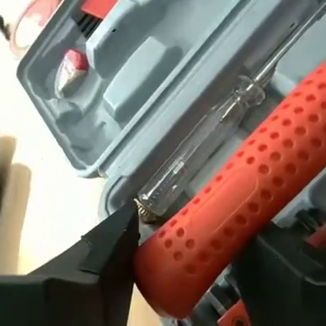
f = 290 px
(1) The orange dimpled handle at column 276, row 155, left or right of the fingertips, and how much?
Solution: It's 22mm to the right.
